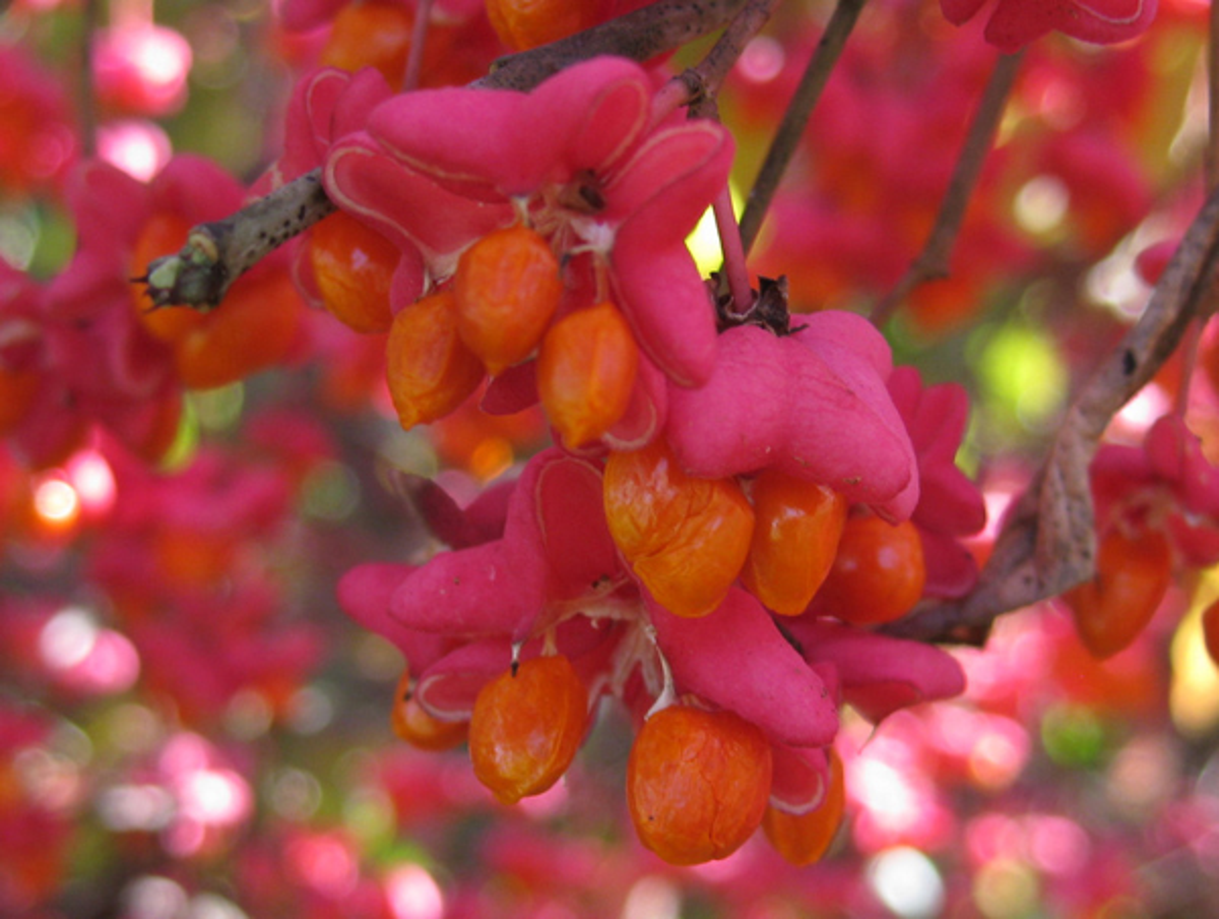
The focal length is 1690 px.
| the fruit cluster at (645, 474) overall length | 38 millimeters |
| shallower of the shriveled orange seed at (677, 527) and the thin twig at (955, 190) | The shriveled orange seed |
| the fruit cluster at (645, 474) est. width | 25 millimeters |
